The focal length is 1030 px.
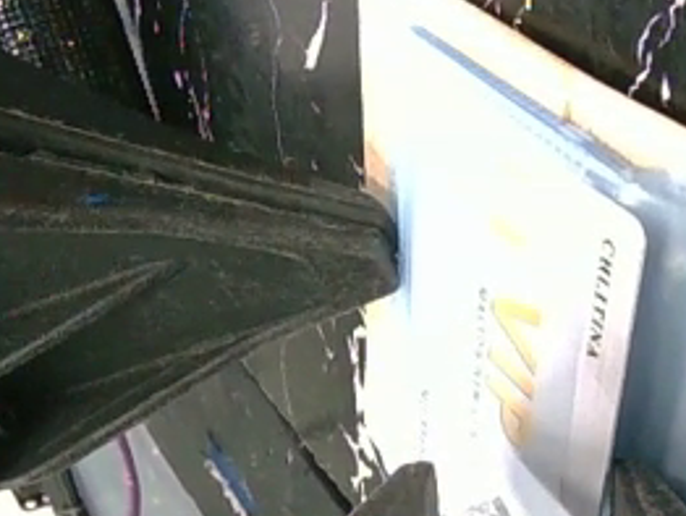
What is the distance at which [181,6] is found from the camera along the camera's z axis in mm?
269

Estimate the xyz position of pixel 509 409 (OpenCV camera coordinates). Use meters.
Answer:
(0.026, 0.024, 0.160)

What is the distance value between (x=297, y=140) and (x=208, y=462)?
20.9cm

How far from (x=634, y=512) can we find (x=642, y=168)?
0.140 feet

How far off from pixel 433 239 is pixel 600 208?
0.145 ft

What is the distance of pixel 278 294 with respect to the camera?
0.180m

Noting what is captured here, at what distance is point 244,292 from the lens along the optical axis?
17.9 centimetres

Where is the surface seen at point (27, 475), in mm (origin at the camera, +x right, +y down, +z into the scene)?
(-54, 38, 189)

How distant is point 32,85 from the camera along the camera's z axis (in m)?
0.172

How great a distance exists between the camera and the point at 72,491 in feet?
2.799

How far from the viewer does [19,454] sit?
0.191m

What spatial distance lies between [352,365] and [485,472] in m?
0.072

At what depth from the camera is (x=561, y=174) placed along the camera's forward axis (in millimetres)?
135

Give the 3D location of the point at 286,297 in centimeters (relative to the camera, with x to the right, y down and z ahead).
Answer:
(-0.9, 0.7, 18.1)

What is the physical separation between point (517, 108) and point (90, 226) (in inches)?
2.60

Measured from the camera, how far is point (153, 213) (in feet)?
0.539

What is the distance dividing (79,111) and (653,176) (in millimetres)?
92

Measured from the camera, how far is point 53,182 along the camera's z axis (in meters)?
0.161
